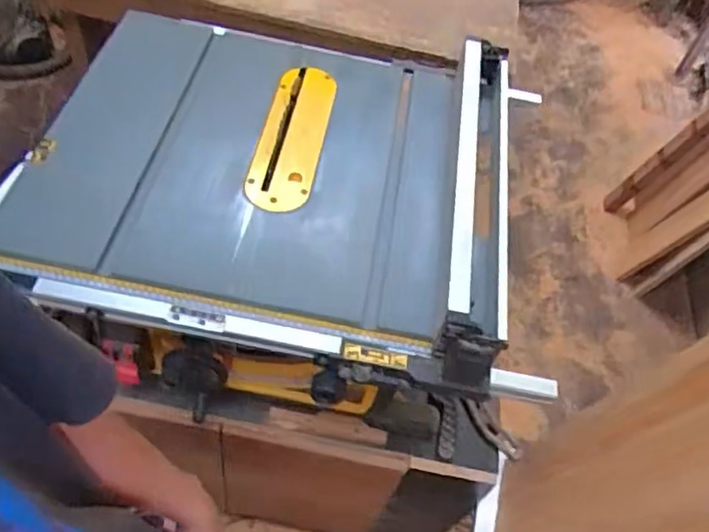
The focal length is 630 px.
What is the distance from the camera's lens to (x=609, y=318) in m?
2.116

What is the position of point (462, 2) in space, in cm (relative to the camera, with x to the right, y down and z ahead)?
(23.5, -57.1, 139.3)

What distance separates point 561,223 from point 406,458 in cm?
170.1

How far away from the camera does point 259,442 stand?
1.086 m

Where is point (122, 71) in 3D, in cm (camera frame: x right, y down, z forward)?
(-44.0, -36.6, 120.0)

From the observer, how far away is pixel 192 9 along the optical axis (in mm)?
1276

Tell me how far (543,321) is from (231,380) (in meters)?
1.349

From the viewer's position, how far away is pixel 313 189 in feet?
3.166

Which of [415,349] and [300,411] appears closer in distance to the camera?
[415,349]

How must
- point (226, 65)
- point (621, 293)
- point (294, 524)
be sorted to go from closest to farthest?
point (226, 65), point (294, 524), point (621, 293)

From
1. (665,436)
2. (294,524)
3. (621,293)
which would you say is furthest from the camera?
(621,293)

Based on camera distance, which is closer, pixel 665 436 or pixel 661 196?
pixel 665 436

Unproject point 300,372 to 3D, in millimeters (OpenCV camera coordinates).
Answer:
(-87, 172, 998)

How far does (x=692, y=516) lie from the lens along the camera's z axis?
2.208 ft

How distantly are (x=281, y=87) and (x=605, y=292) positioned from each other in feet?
5.141

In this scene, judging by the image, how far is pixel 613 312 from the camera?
2152 mm

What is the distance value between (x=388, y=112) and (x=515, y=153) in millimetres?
1687

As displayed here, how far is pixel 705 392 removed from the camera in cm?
72.4

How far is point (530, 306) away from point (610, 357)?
32.0cm

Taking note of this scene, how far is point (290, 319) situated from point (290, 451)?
1.248ft

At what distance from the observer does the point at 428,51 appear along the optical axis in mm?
1331

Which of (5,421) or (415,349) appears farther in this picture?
(415,349)

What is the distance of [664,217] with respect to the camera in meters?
2.230
